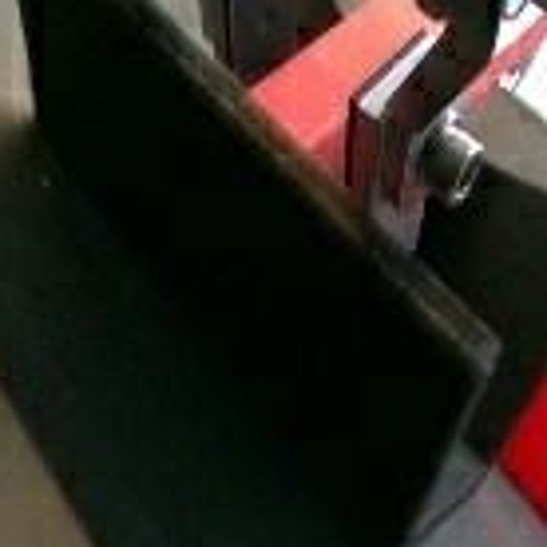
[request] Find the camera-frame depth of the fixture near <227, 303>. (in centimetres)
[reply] About 11.3 cm from the camera.
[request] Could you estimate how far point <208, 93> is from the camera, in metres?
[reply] The camera is 0.098 m from point <208, 93>.
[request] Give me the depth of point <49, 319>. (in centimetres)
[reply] Depth: 9.7 cm.
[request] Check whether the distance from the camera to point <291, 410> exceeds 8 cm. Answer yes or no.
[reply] yes
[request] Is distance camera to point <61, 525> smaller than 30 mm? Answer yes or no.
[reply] no
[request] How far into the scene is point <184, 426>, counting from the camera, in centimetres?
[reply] 10.0 cm, roughly.
